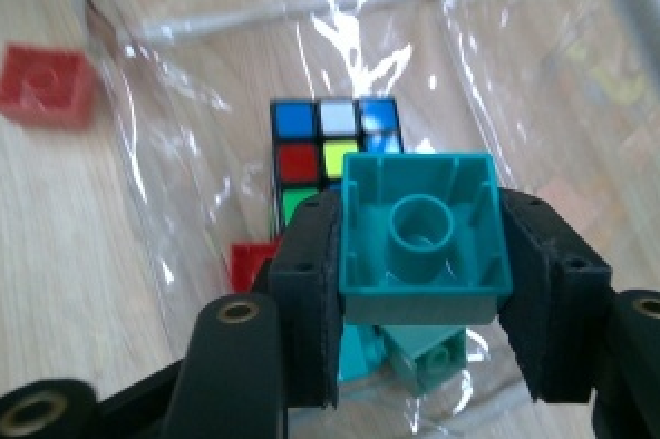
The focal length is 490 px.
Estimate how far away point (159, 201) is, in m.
0.234
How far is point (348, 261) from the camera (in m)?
0.090
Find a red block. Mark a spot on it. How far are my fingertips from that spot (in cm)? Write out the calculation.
Where the fingertips would meet: at (417, 222), depth ≈ 11.2 cm
Red block: at (50, 76), depth ≈ 21.7 cm
Ahead = object depth − fingertip depth = 21.7 − 11.2 = 10.5 cm
Right of the fingertips ≈ -15.6 cm
Down from the fingertips ≈ -5.9 cm
Straight-line distance = √(ahead² + right² + down²) = √(10.5² + (-15.6)² + (-5.9)²) = 19.7 cm
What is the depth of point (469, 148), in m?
0.284
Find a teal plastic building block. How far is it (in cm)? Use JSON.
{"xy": [422, 250], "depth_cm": 9.1}
